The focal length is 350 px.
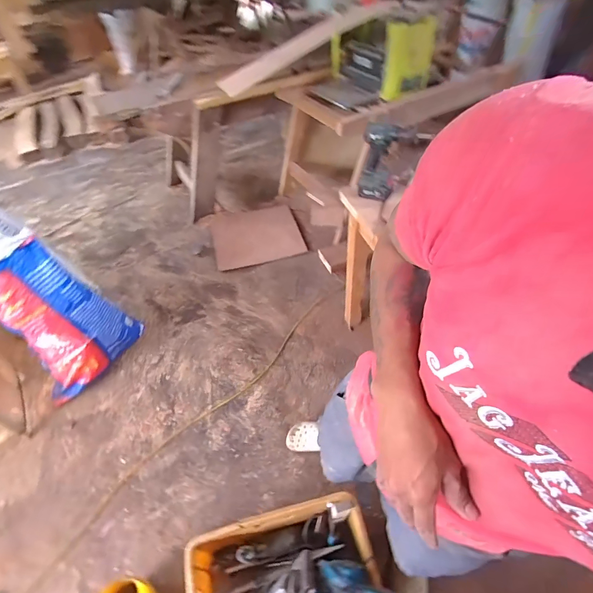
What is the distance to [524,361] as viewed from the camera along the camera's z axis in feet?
0.73

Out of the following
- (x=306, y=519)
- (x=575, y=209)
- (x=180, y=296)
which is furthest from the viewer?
(x=180, y=296)

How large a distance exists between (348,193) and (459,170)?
106.3cm

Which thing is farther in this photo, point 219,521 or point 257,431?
point 257,431

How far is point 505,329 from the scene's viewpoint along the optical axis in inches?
8.93

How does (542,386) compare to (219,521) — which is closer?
(542,386)

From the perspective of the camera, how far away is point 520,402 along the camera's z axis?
0.784ft

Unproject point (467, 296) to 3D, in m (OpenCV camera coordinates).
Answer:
(0.120, 0.000, 0.247)

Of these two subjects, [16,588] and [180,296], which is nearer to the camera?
[16,588]

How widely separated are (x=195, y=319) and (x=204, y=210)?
2.814ft

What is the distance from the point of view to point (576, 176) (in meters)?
0.18

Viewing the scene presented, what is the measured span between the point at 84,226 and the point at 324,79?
5.912 ft

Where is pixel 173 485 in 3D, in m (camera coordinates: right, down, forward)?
(-0.464, 0.712, 1.330)

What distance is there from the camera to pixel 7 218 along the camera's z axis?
1499 millimetres

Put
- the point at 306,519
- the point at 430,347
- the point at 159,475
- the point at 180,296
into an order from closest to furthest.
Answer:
the point at 430,347 → the point at 306,519 → the point at 159,475 → the point at 180,296

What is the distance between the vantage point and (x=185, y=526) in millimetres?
1248

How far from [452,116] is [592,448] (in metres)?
2.13

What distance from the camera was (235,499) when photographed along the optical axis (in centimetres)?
129.5

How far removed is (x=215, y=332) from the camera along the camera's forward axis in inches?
70.57

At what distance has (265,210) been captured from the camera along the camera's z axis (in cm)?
239.6

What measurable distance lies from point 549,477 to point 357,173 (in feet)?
3.75

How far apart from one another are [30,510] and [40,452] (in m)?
0.20

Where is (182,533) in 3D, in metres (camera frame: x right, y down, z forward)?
(-0.400, 0.827, 1.233)
